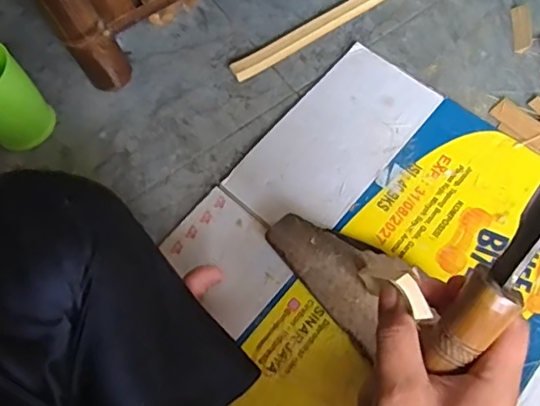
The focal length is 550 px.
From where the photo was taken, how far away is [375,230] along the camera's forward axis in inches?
25.06

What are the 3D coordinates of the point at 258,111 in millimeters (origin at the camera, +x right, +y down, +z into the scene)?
(-15, -121, 721)

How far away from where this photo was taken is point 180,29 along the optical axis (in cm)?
78.9

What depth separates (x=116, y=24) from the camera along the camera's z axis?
0.676 meters

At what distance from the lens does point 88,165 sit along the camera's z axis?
0.722 metres

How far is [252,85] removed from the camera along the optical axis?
735 mm

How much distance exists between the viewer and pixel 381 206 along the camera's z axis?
0.646 metres

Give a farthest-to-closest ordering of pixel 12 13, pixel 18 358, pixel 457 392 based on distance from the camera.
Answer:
pixel 12 13, pixel 18 358, pixel 457 392

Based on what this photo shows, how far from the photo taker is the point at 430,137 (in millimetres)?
672

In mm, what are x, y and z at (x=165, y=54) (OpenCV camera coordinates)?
(-150, -214, 786)

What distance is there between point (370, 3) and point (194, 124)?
0.303 meters

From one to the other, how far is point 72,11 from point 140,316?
0.373 meters

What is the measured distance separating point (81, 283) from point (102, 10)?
0.367 meters

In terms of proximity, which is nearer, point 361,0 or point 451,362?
point 451,362

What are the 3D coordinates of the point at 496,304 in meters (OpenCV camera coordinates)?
(0.122, 0.055, 0.294)

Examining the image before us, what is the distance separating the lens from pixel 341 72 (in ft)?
2.361

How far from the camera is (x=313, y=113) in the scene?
700 millimetres

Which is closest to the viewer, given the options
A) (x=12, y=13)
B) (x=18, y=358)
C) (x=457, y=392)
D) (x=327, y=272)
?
(x=457, y=392)

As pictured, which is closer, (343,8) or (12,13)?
(343,8)

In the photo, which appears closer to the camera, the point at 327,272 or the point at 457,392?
the point at 457,392

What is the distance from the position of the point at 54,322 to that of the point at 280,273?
0.272m

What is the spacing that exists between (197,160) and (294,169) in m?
0.126

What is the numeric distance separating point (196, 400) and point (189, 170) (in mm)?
315
